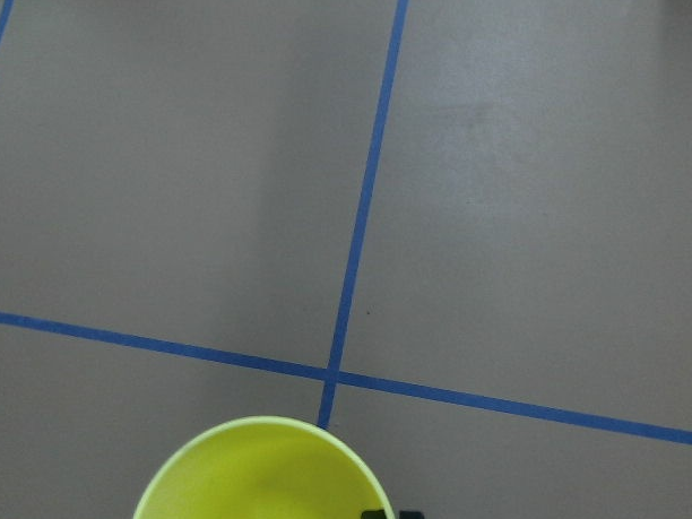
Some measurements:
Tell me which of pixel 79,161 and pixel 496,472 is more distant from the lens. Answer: Pixel 79,161.
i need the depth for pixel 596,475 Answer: 41.2 centimeters.
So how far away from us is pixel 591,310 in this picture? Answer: 43.6 centimeters.
